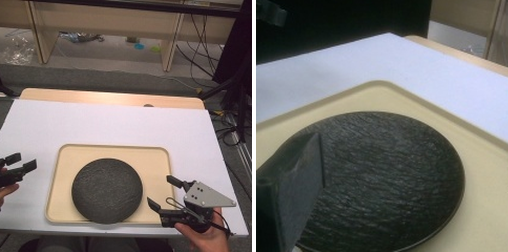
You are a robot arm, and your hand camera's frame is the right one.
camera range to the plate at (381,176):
0.292 meters
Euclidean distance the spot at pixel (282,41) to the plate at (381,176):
0.727 meters
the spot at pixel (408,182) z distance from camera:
0.278 meters
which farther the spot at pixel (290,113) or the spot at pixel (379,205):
The spot at pixel (290,113)
